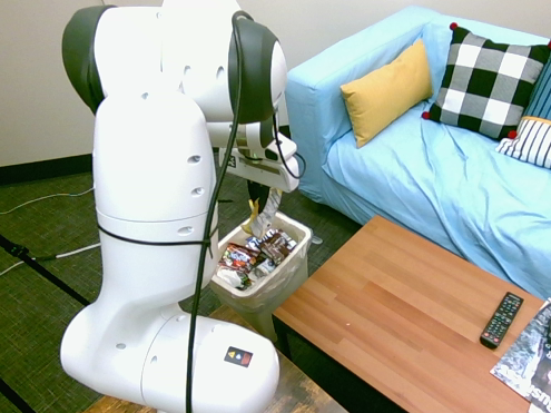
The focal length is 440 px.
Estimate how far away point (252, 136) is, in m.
0.820
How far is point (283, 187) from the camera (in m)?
0.988
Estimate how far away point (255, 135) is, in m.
0.819
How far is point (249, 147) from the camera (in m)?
0.846
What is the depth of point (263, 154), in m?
0.938
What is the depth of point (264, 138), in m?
0.829
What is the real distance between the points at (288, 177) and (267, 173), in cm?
5.7
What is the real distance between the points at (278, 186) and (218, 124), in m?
0.224
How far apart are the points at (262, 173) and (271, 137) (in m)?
0.164
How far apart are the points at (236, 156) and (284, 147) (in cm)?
12.9
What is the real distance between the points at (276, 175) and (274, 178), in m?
0.012
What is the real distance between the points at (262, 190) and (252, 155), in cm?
11.1
